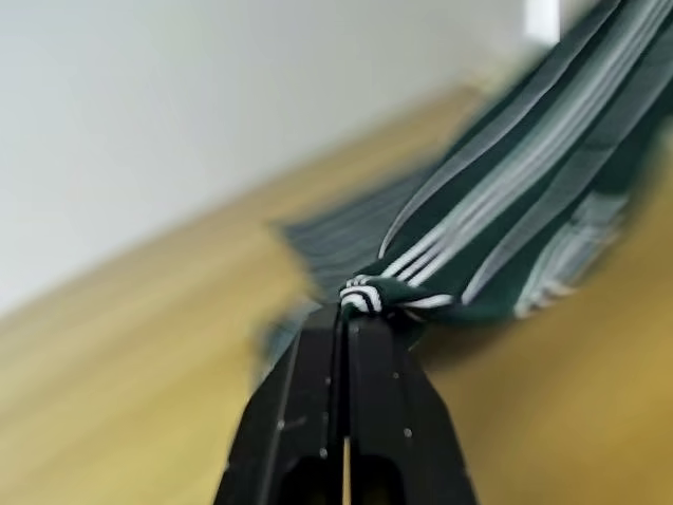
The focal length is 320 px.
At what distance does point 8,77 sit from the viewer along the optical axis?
1.169 feet

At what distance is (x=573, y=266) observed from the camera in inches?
8.52

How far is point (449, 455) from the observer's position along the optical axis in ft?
0.167

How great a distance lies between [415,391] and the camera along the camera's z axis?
2.38 inches

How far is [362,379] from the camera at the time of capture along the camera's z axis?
0.061 metres

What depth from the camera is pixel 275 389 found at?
0.203 feet

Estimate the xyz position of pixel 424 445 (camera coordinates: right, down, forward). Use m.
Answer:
(0.015, 0.032, 0.051)

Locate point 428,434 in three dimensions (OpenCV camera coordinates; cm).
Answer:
(1.6, 3.1, 5.3)

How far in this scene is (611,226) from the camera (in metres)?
0.226

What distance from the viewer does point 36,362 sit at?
354 mm

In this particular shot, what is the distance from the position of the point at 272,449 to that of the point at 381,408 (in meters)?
0.020

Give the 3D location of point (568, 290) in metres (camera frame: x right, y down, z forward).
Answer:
(0.156, 0.025, 0.212)

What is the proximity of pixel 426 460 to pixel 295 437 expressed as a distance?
0.070ft

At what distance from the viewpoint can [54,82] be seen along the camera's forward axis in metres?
0.375
